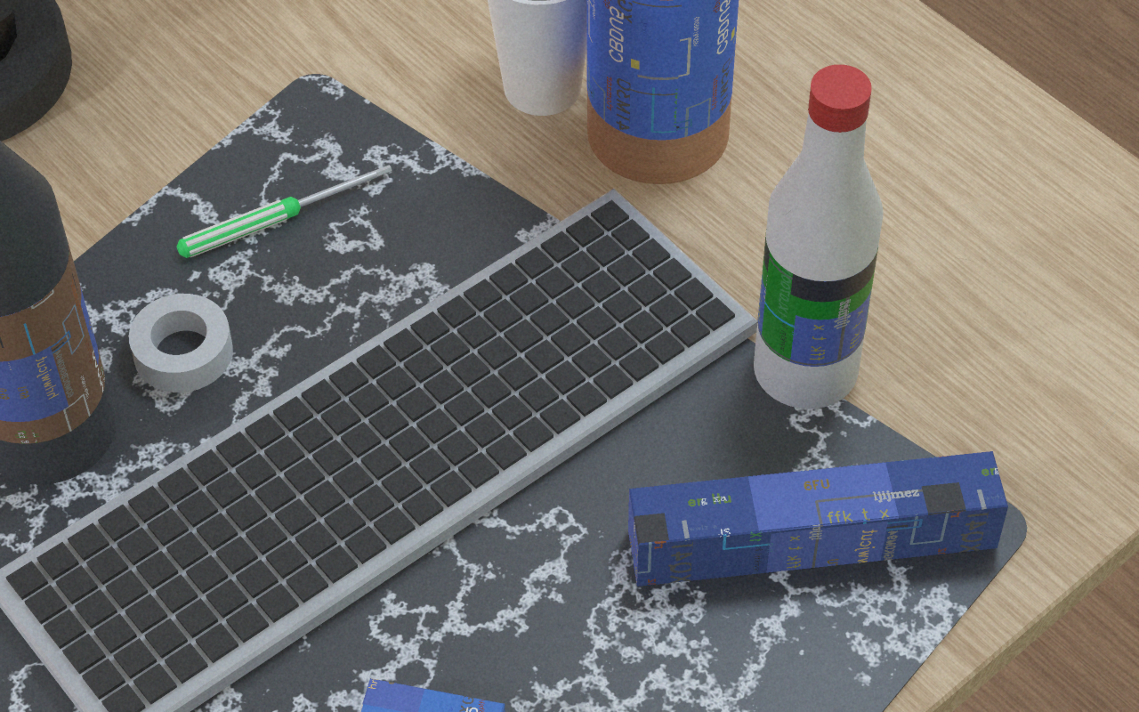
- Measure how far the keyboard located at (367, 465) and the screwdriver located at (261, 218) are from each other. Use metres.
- 0.20 m
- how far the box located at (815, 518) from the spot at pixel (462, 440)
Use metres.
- 0.20 m
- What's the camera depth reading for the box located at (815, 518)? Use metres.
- 1.22 m
